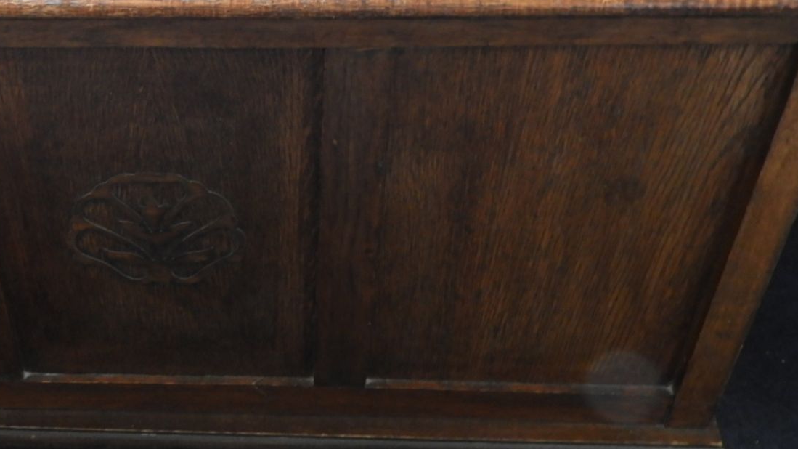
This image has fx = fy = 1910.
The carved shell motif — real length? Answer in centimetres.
About 13 centimeters.
